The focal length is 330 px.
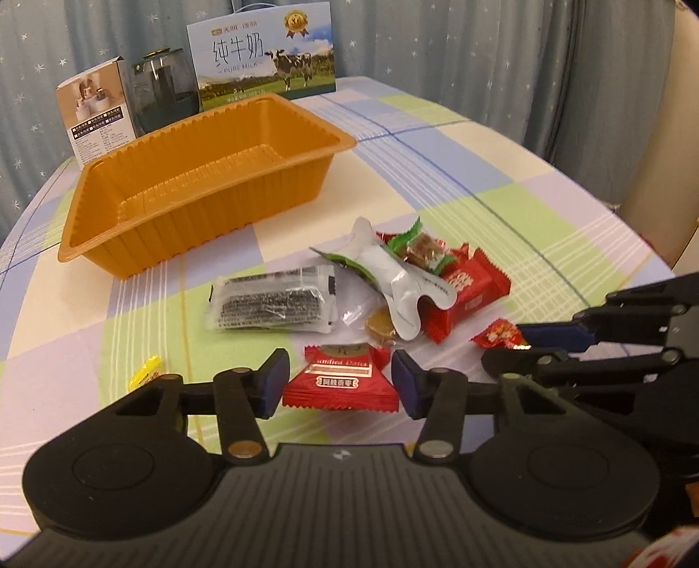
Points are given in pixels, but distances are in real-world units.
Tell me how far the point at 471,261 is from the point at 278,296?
0.128 metres

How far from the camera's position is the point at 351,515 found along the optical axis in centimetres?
4.3

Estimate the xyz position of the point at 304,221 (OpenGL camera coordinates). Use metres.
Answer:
(-0.033, 0.050, -0.292)

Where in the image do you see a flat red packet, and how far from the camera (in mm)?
(343,382), 139 mm

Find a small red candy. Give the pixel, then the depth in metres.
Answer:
(498,334), 0.173 metres

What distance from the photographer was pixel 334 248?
265 millimetres

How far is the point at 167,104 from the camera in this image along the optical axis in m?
0.465

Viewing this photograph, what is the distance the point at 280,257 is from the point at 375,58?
79.0 cm

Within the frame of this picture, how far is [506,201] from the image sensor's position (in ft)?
0.994

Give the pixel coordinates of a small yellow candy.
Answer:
(145,372)

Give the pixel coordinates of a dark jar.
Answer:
(164, 94)

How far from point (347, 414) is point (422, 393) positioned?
8.4cm

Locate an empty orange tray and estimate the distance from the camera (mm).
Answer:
(131, 192), 341 mm

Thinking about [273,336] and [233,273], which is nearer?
[273,336]

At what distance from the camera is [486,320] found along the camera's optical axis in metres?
0.205

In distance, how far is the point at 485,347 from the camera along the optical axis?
0.175m

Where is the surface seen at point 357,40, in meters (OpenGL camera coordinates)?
(0.043, 0.620, -0.694)

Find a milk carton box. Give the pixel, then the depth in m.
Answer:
(262,57), 0.492 m

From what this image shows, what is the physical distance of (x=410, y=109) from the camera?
49.6 centimetres

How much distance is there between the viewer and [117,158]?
0.312m

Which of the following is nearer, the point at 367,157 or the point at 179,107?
the point at 367,157

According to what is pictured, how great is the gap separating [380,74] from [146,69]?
638mm

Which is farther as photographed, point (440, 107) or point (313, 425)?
point (440, 107)
